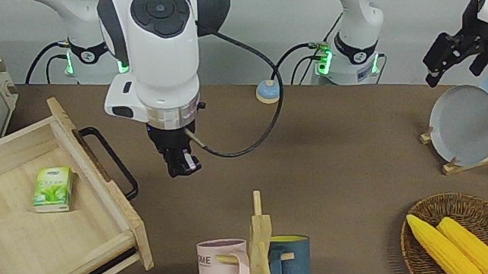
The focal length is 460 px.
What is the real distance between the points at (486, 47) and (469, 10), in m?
0.084
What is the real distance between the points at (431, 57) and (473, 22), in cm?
7.8
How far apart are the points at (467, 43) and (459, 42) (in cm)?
1.2
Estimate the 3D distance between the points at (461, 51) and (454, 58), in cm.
1.5
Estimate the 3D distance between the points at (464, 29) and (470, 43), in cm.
2.8
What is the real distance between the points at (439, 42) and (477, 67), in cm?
13.8
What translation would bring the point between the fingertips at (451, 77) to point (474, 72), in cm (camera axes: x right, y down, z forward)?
4.3, -1.0, 0.5
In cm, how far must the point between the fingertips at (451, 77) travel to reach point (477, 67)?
4.7
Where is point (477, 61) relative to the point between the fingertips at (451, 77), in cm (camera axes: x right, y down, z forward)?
4.2, -2.6, -0.8
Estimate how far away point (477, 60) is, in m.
0.796
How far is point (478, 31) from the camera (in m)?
0.682
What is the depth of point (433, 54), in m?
0.728
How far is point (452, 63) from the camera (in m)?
0.734
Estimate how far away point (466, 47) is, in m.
0.718
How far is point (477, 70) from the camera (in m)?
0.800
